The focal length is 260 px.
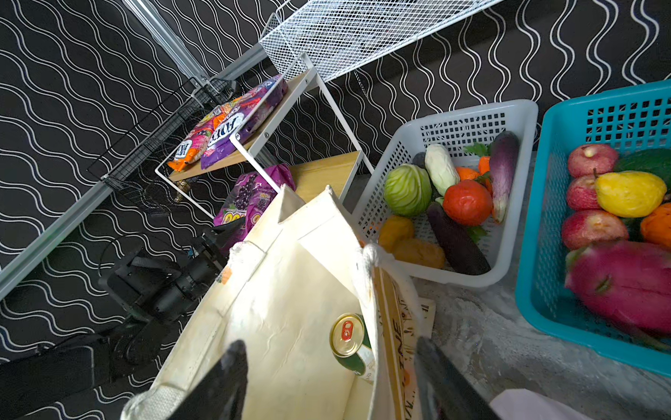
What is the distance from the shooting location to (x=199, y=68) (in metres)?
0.715

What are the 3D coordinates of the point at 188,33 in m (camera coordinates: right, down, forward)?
(-0.383, -0.432, 0.654)

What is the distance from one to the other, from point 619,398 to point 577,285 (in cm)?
10.8

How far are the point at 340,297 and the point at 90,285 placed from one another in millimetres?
566

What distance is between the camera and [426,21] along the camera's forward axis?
0.324 metres

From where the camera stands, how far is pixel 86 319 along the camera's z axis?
539mm

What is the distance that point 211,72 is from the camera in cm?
72.3

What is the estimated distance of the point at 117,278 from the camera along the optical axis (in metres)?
0.365

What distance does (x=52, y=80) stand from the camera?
510 mm

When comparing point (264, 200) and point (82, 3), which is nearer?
point (264, 200)

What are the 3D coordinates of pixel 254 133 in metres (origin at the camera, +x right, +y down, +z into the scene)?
(-0.113, -0.099, 0.351)

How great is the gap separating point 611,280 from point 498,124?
0.316 meters

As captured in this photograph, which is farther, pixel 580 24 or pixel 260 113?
pixel 580 24

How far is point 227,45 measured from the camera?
643 millimetres

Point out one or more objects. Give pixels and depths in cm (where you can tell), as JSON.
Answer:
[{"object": "teal basket", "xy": [548, 208], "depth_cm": 33.9}, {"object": "dragon fruit", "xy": [643, 289]}, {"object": "yellow fruit", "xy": [629, 194], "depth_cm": 30.0}]

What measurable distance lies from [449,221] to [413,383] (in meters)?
0.273

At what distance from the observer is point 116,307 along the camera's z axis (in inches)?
22.80
